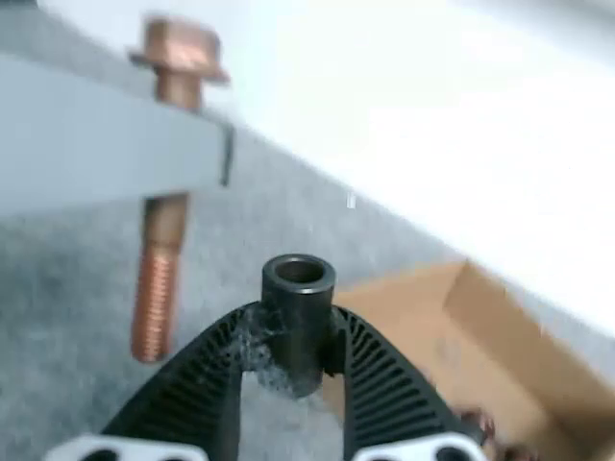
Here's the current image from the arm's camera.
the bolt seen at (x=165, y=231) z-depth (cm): 9.1
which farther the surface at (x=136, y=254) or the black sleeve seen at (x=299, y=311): surface at (x=136, y=254)
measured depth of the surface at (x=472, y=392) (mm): 299
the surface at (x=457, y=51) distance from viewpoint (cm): 40.3
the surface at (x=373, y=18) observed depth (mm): 425
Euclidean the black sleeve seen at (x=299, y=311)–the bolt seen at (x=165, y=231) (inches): 1.3
